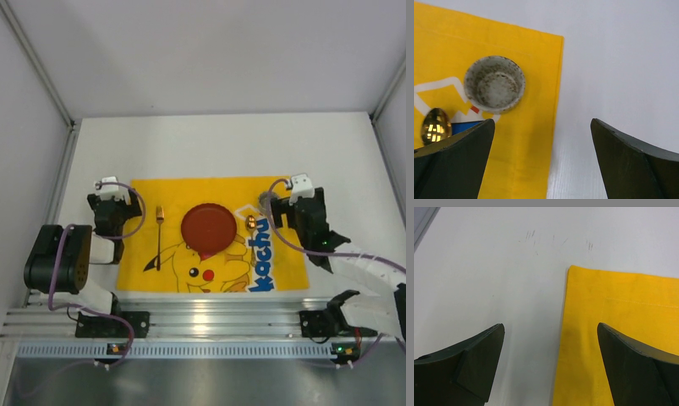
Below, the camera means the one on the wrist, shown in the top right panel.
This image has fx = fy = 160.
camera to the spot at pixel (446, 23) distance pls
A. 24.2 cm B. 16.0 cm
A. 24.2 cm
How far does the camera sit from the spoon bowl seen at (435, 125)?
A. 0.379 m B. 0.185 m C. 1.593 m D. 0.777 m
B. 0.185 m
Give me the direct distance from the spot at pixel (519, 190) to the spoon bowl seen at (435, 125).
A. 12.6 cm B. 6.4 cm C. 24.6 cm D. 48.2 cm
A. 12.6 cm
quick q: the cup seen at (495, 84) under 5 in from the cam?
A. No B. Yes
A. No
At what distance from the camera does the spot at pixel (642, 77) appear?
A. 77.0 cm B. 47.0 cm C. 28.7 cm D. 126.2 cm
C. 28.7 cm
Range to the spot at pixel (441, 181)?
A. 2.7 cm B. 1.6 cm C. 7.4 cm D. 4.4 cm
C. 7.4 cm
